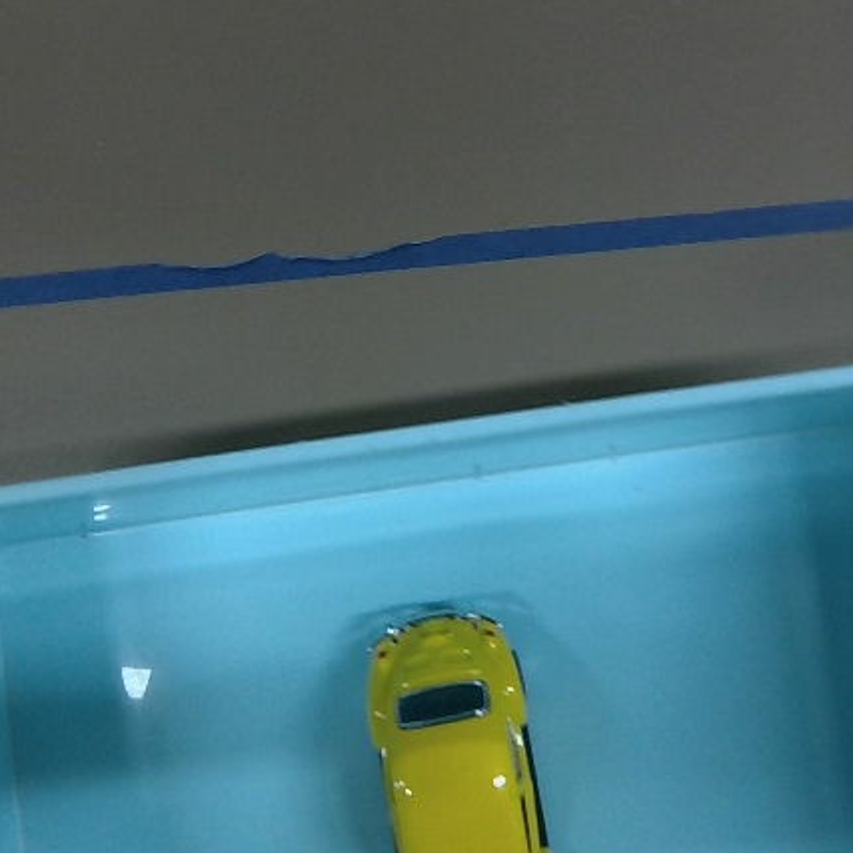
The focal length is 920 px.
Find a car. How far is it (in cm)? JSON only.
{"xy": [444, 688], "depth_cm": 26.4}
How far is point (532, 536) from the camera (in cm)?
29.9
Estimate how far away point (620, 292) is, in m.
0.308
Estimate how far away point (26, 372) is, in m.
0.306
